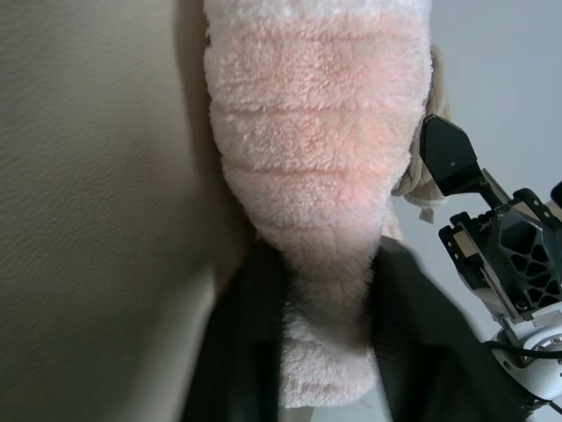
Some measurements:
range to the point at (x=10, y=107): 2 in
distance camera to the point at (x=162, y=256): 3 in
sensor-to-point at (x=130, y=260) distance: 3 in
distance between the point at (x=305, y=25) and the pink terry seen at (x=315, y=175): 1 in
